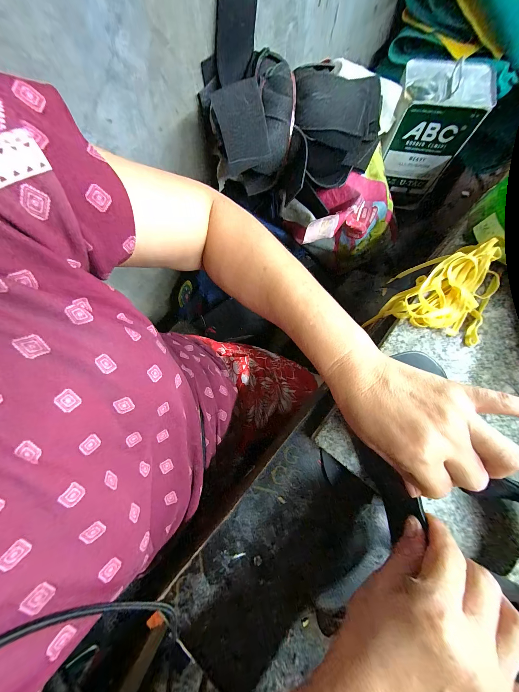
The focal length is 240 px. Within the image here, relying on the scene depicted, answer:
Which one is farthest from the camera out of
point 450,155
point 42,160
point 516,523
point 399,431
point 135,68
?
point 450,155

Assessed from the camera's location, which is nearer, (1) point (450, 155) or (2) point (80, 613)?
(2) point (80, 613)

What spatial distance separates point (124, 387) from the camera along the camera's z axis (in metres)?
0.186

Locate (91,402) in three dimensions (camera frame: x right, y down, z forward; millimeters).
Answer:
(-119, 40, 168)

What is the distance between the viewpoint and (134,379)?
191 mm

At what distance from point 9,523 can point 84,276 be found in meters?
0.150

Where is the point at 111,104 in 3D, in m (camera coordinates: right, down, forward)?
(-0.204, -0.333, 0.325)

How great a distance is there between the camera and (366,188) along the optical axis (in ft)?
1.415

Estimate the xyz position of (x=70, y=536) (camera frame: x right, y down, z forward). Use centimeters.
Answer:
(-12.3, 12.5, 15.5)

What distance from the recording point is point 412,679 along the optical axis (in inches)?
5.39

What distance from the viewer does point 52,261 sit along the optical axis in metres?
0.142

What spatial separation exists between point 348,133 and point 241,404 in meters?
0.472

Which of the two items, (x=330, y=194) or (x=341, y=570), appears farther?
(x=330, y=194)

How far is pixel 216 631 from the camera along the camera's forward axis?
0.228 metres

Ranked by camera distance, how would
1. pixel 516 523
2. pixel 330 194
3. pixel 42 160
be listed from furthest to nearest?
1. pixel 330 194
2. pixel 516 523
3. pixel 42 160

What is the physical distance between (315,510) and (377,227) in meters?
0.483

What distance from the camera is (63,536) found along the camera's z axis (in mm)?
151

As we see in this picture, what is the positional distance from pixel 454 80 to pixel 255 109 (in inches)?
14.98

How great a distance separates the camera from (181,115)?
0.388 m

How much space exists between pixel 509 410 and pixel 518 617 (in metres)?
0.126

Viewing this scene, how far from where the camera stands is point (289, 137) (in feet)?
1.252

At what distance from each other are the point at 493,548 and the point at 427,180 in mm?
673

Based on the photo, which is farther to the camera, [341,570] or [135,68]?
[135,68]
